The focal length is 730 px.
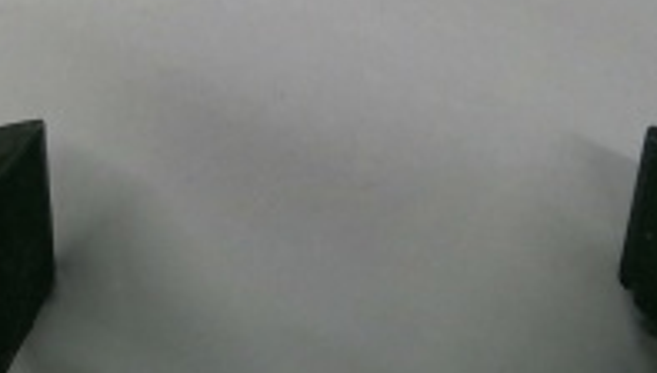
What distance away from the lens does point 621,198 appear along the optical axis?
114 millimetres

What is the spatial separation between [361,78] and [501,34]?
2.6cm

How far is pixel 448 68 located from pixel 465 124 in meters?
0.010

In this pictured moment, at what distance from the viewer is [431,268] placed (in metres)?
0.107

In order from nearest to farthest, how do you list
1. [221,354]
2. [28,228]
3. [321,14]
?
[28,228], [221,354], [321,14]

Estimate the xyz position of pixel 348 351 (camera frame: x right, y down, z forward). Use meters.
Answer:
(0.002, 0.022, 0.101)

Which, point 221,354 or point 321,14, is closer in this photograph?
point 221,354

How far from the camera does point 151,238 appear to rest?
4.11 inches

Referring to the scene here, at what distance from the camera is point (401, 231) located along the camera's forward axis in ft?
0.356

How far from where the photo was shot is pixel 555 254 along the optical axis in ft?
0.359

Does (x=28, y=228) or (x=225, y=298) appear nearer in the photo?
(x=28, y=228)

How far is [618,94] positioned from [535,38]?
1.6 cm

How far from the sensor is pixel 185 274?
0.103 m

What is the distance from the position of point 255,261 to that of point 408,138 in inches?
1.21

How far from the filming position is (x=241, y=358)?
0.327ft

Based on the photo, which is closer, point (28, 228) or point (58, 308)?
point (28, 228)

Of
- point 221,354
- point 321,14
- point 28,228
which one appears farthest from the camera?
point 321,14

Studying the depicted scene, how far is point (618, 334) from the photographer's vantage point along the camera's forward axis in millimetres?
106

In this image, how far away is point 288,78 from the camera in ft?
0.382

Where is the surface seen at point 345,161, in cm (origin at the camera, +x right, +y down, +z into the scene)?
(0.2, -0.4, 11.2)

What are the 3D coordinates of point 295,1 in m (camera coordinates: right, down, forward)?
(-0.006, -0.032, 0.123)

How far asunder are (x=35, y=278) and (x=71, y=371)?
14mm

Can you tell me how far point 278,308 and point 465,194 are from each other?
0.033m
